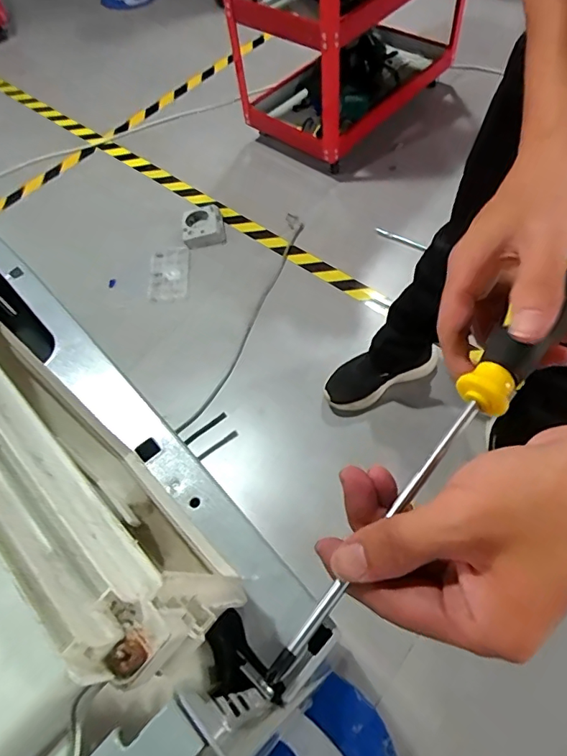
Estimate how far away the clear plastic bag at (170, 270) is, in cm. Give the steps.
Edges: (168, 248), (168, 301)
Actual size ≈ 14.0 cm
Apparent size = 301 - 248 = 53 px
Focal length ≈ 480 px
Depth = focal length · actual size / apparent size = 480 · 14.0 / 53 = 126.8 cm
